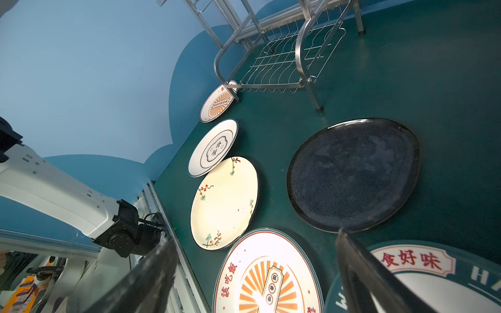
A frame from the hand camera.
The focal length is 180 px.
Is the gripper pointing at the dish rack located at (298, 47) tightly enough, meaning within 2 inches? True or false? false
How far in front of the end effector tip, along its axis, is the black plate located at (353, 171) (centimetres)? 16.1 centimetres.
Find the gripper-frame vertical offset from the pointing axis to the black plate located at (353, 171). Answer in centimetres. You'd move 7.0 centimetres down.
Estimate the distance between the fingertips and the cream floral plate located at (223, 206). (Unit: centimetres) 32.1 centimetres.
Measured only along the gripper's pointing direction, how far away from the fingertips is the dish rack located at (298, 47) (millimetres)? About 282 millimetres along the axis.
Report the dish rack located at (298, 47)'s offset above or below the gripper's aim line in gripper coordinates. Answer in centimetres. Go 8.9 centimetres up.
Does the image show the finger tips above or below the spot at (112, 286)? The finger tips appear above the spot at (112, 286) in the image.
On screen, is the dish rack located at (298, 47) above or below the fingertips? In the picture, the dish rack located at (298, 47) is above the fingertips.
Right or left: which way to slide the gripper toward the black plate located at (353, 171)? Hmm, right.
